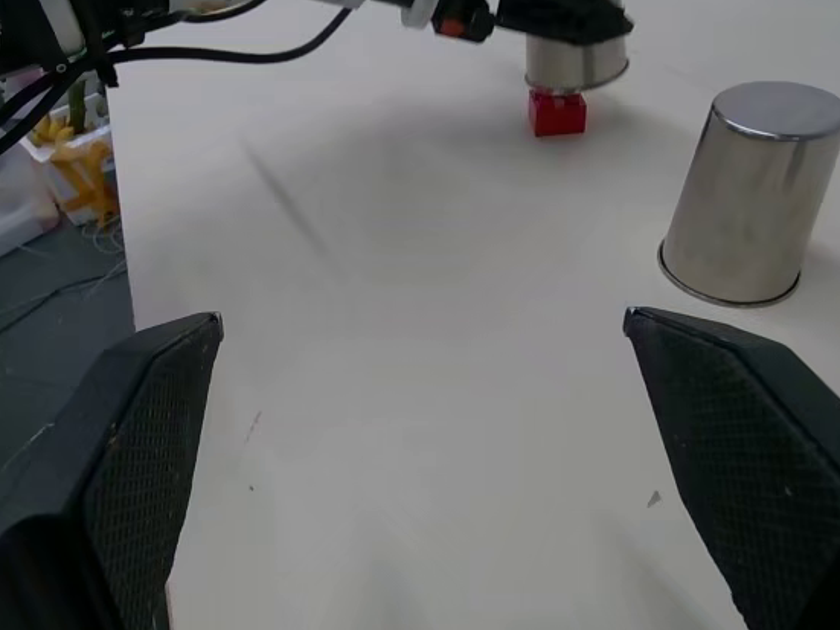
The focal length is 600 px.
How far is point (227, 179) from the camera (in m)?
0.388
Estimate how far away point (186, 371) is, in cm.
8.6
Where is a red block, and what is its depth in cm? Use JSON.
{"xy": [555, 110], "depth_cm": 35.7}
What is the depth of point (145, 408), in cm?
7.0
